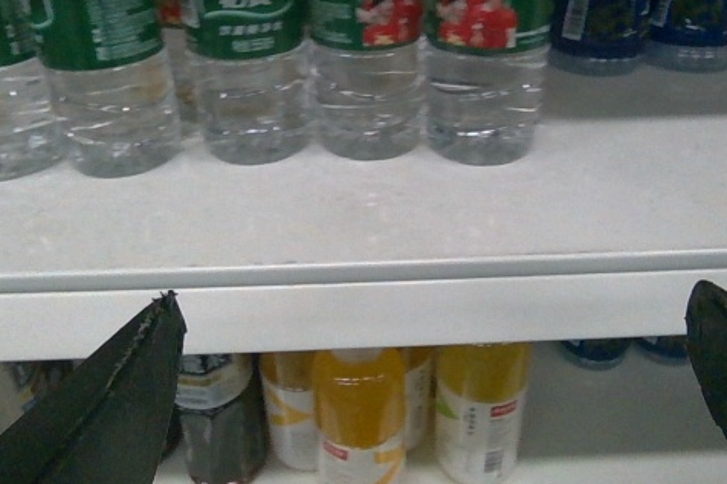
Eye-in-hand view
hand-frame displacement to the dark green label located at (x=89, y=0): 134 millimetres to the left; 3 millimetres up; 201 millimetres forward.
